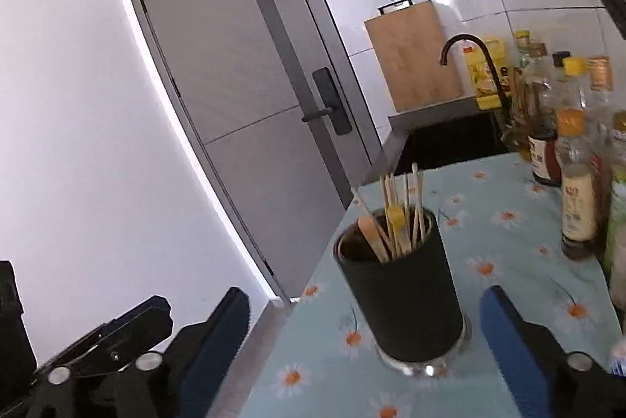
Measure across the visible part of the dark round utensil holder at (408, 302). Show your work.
Actual size ≈ 9.7 cm
Edges: (358, 302), (451, 276)
Size in the image = √((451 − 358)² + (302 − 276)²) = 97 px
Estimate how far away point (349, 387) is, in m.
0.370
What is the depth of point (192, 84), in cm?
142.1
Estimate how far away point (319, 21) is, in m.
1.165
